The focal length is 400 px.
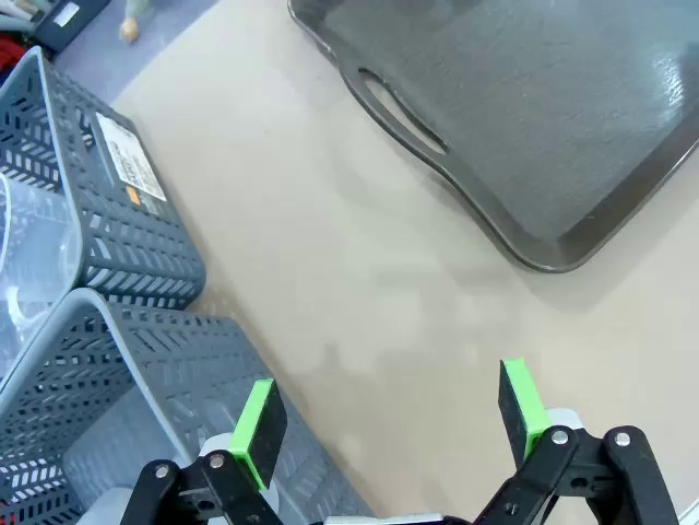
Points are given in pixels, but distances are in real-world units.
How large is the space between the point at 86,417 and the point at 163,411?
219 mm

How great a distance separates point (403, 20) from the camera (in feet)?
0.850

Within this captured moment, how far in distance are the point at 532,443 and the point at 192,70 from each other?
1.193ft

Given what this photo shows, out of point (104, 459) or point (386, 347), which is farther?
point (104, 459)

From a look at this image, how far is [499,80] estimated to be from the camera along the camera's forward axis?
0.239m

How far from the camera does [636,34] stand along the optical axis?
21.4 cm

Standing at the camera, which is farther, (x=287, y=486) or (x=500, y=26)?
(x=500, y=26)

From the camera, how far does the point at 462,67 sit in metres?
0.246

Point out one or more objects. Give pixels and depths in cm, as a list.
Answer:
- grey baskets (131,251): 19.5 cm

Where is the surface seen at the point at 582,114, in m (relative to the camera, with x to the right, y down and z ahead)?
(0.157, -0.105, 0.223)

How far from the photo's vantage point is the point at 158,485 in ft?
0.276

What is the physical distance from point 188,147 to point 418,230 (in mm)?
198

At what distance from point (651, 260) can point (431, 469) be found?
0.200m

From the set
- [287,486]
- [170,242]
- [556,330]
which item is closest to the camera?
[287,486]

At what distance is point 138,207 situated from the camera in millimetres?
230

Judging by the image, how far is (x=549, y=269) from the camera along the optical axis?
19.7cm

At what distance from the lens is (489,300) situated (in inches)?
9.17

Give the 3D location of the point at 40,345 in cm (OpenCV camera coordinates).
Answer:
(-15.9, 3.9, 15.6)
